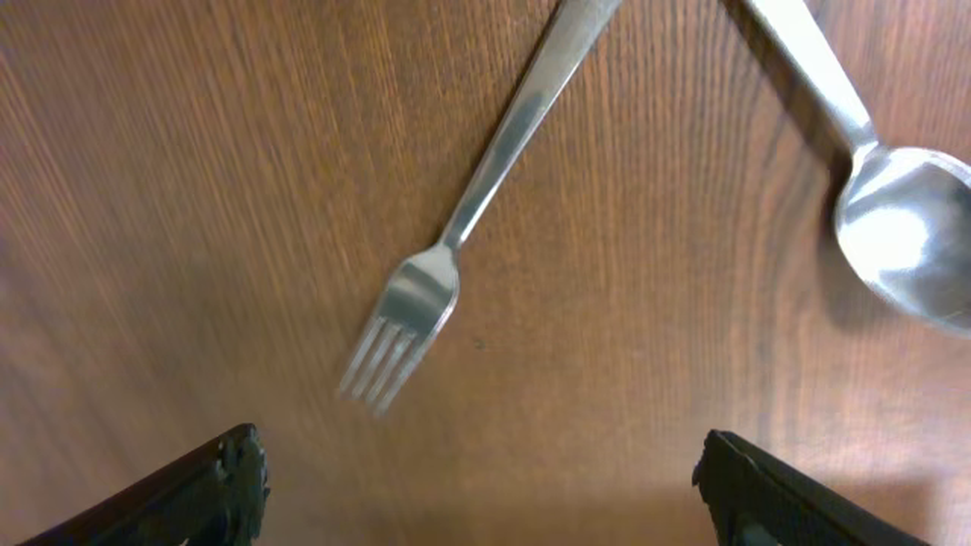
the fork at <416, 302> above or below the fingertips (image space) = above
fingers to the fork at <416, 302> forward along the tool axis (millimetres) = 101
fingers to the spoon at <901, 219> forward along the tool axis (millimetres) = 83
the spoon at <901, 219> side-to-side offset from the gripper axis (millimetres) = right: 139
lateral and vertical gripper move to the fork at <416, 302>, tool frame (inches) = left: 1.0, then down: 0.9
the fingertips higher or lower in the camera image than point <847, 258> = lower
